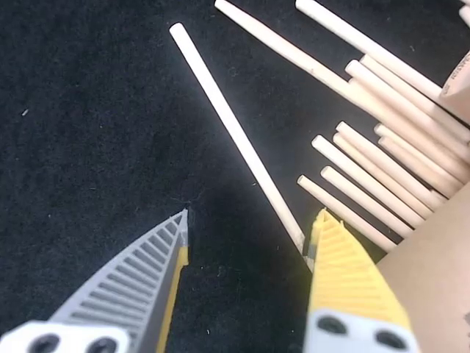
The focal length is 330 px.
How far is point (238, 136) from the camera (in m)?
0.14
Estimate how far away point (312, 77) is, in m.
0.14
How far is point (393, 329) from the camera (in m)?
0.08
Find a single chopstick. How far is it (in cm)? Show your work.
Pixel: (235, 133)
Endpoints: (174, 24), (303, 245)
Apparent span = √((303 − 174)² + (245 − 24)²) = 256 px
Actual span ≈ 11.0 cm
Depth = focal length × actual span / apparent span = 330 × 11.0 / 256 = 14.2 cm
